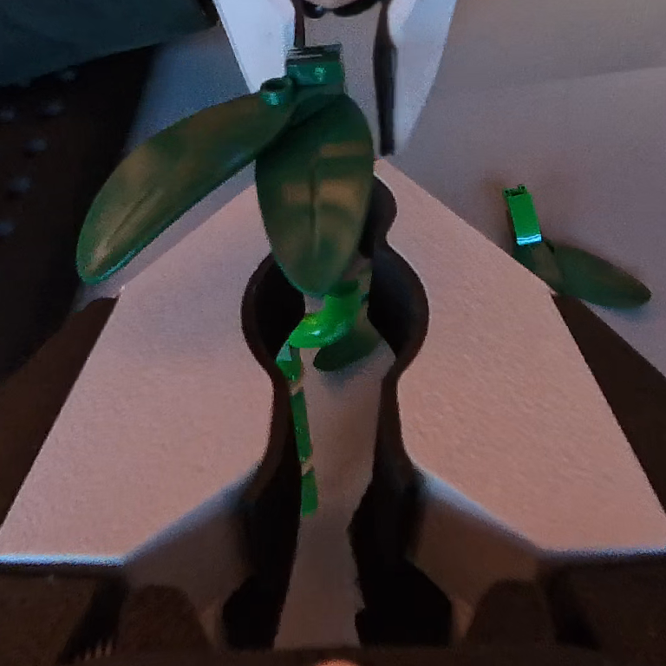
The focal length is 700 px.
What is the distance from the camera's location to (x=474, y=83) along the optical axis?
285 mm

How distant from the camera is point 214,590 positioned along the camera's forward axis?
7.8 centimetres

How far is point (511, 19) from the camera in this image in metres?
0.299

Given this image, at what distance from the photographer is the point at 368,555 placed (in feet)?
0.680

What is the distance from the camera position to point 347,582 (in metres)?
0.206

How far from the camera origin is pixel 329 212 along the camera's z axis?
0.088m

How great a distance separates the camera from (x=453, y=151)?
270mm
